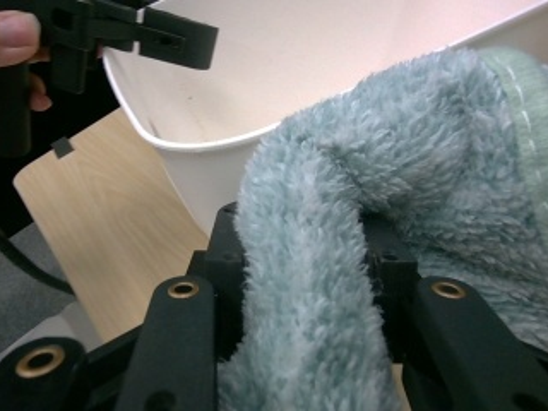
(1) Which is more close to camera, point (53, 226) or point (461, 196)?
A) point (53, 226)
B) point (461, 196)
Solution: B
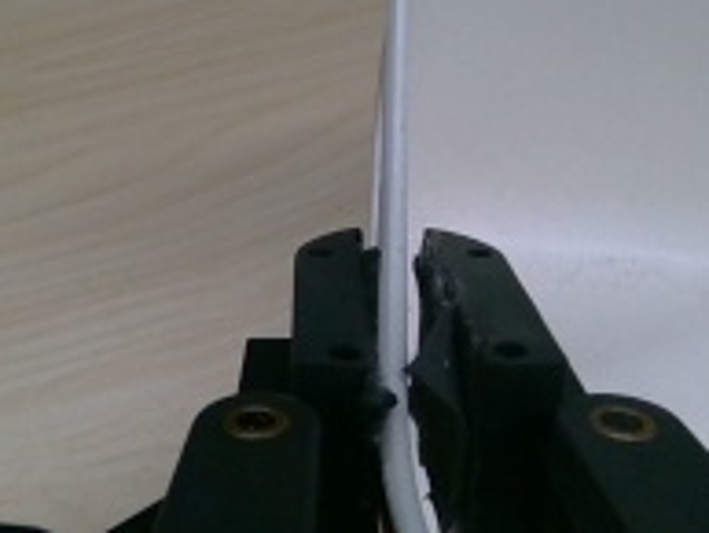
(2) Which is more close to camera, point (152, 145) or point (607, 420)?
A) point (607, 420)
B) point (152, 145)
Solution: A
